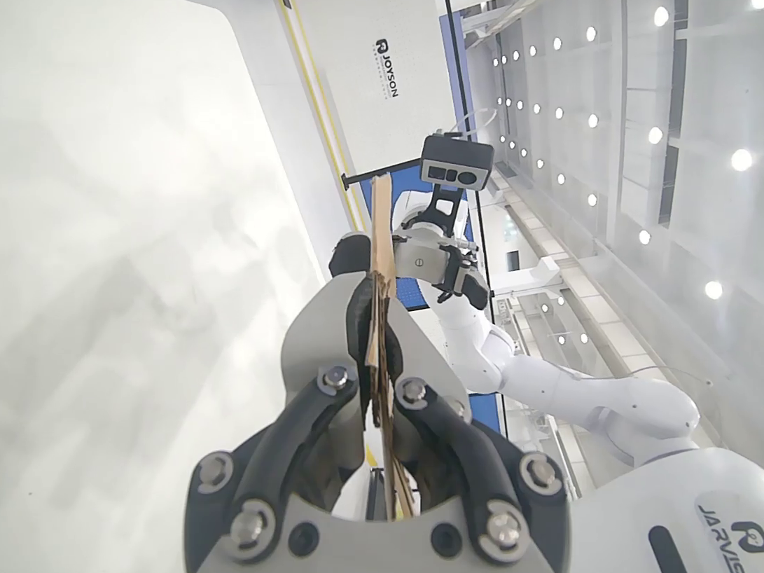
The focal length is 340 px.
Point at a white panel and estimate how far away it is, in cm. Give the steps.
Location: (373, 68)
Opposite edges: (324, 79), (442, 41)
Apparent size = √((442 - 324)² + (79 - 41)²) = 124 px
Physical size ≈ 95.5 cm
Depth = focal length × physical size / apparent size = 340 × 95.5 / 124 = 261.9 cm
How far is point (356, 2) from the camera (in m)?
2.359
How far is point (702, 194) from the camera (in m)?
3.643
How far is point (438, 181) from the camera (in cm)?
32.8
